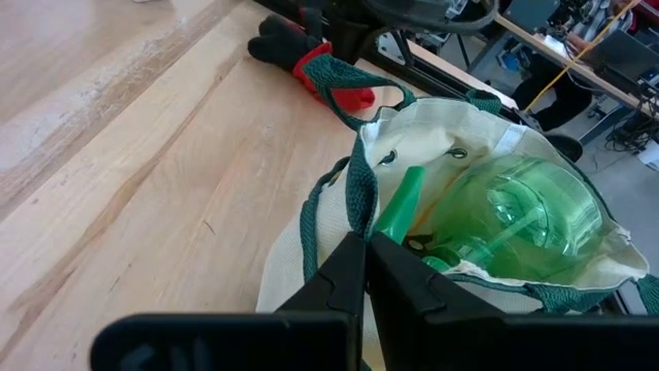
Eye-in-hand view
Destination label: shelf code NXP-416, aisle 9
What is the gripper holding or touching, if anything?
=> The bag's green-trimmed edge
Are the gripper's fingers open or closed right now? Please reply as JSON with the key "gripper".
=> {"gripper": "closed"}
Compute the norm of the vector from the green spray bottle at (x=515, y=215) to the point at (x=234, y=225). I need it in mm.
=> 185
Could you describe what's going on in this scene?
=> A black gripper is at the edge of a cream fabric bag with dark green trim, which sits on a wooden table and has a translucent green bottle inside. A black and red glove-like item lies farther back on the table. Behind it are more desks, cables and part of a person.
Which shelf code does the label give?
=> NXP-416
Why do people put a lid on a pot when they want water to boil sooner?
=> A lid traps heat and steam, so the water warms up faster.
